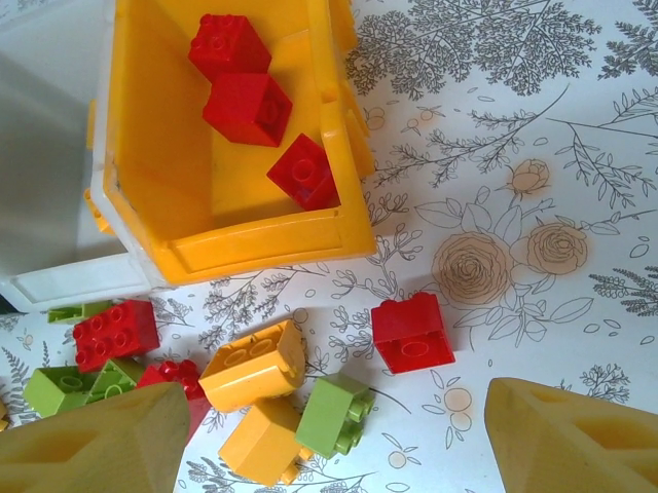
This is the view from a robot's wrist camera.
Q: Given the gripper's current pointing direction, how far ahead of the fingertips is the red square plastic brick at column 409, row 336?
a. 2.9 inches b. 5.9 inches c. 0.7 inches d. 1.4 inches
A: a.
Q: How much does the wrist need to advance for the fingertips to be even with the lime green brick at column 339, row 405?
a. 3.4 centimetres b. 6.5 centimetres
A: b.
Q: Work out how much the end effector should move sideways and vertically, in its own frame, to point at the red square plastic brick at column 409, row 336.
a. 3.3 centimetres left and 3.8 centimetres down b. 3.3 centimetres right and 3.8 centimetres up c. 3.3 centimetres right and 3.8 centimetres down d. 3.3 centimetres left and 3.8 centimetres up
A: c.
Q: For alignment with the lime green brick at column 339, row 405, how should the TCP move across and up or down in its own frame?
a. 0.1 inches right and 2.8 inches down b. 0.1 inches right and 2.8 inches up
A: a.
